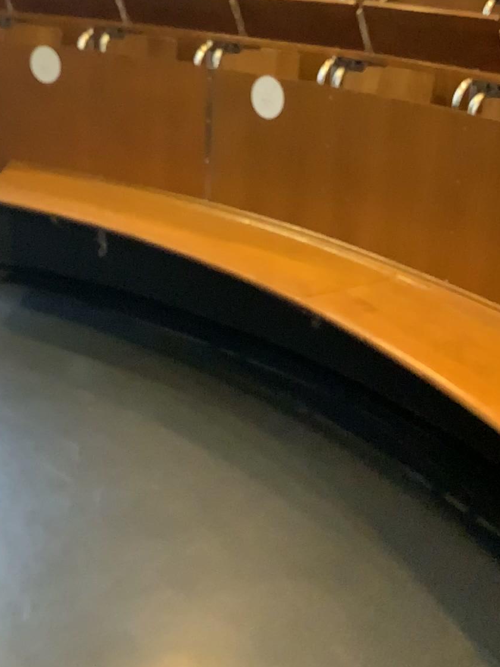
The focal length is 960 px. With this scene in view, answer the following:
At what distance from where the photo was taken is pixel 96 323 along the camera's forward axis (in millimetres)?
3664

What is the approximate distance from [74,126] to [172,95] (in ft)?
1.71

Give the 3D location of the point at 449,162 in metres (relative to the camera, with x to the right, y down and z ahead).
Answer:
(0.56, -0.48, 2.68)

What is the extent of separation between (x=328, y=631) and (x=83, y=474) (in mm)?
876

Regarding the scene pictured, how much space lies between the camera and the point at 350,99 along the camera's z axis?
2943 mm

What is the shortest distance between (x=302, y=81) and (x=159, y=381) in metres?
1.10

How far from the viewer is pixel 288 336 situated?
348 centimetres

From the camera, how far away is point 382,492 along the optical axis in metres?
2.69

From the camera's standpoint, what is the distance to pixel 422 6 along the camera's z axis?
2.87m

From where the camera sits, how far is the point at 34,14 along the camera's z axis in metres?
3.91

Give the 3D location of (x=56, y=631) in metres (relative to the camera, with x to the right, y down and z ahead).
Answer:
(-0.42, 0.65, 2.15)

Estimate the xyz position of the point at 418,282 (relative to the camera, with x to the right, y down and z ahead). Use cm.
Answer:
(49, -15, 283)

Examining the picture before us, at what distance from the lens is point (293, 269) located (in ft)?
9.60

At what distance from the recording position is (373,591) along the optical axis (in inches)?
91.3

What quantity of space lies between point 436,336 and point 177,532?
834 mm

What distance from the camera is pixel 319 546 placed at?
2.46 m
